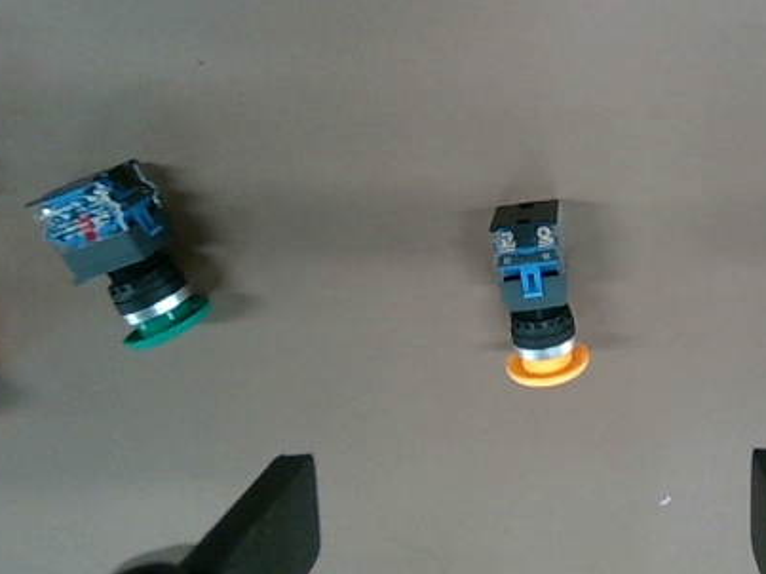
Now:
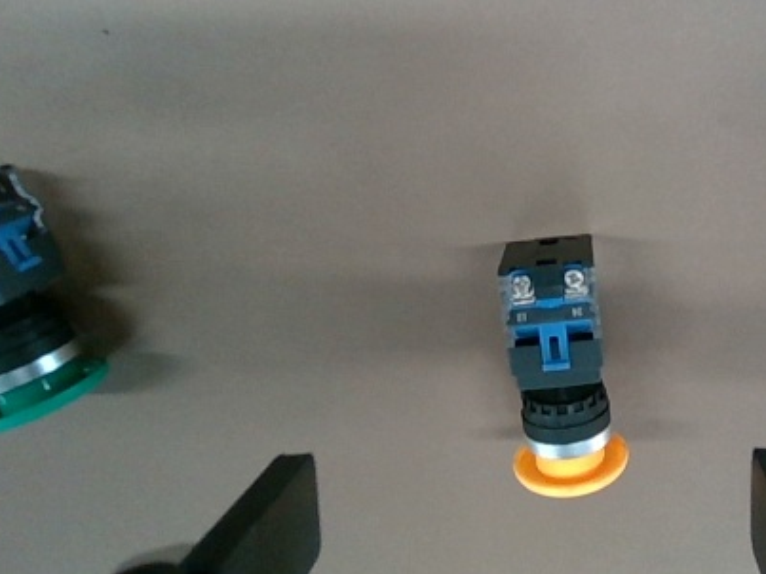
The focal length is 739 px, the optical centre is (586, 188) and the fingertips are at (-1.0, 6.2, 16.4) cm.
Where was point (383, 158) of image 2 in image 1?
[402, 147]
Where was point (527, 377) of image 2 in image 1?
[513, 302]
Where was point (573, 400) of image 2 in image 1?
[546, 318]
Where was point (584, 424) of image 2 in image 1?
[555, 335]
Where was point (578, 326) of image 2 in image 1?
[547, 266]
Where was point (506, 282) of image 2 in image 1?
[495, 236]
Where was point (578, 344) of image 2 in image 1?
[548, 279]
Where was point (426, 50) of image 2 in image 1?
[431, 69]
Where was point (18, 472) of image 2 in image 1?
[146, 382]
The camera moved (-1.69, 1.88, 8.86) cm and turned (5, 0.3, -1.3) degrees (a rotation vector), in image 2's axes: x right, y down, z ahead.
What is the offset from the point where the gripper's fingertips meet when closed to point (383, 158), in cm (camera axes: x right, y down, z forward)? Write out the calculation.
Same point in image 1: (402, 147)
Lens distortion: small
Without the rotation = (402, 147) rotated by (-5, -0.3, 1.3) degrees = (398, 207)
Parallax in y = 207 - 158 = 49 px
Pixels from centre = 207 - 188 = 19 px
Depth = (focal length × move down - pixels from centre × move ahead) / parallax = (739 × 1.88 - 19 × 8.86) / 49 = (1389.32 - 168.34) / 49 = 1220.98 / 49 = 24.9 cm
Right of the camera = (x - centre x) × depth / focal length = (383 - 586) × 24.9 / 739 = -6.8 cm
Down from the camera = (y - centre y) × depth / focal length = (158 - 188) × 24.9 / 739 = -1.0 cm
Offset = (right, down, depth) - fingertips = (-6.8, -1.0, 24.9) - (-1.0, 6.2, 16.4) = (-5.8, -7.2, 8.5) cm
Would the fingertips close on that exact spot? no
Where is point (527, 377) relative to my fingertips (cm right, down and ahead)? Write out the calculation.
Same point in image 1: (513, 302)
Lens distortion: small
Without the rotation = (513, 302) rotated by (-5, -0.3, 1.3) degrees = (504, 367)
Parallax in x = 504 - 527 = -23 px
Pixels from centre = 504 - 586 = -82 px
Depth = (focal length × move right - pixels from centre × move ahead) / parallax = (739 × (-1.69) - (-82) × 8.86) / (-23) = (-1248.91 - (-726.52)) / (-23) = -522.39 / (-23) = 22.7 cm
Right of the camera = (x - centre x) × depth / focal length = (527 - 586) × 22.7 / 739 = -1.8 cm
Down from the camera = (y - centre y) × depth / focal length = (377 - 188) × 22.7 / 739 = 5.8 cm
Offset = (right, down, depth) - fingertips = (-1.8, 5.8, 22.7) - (-1.0, 6.2, 16.4) = (-0.8, -0.4, 6.3) cm
Would the fingertips close on that exact spot? no
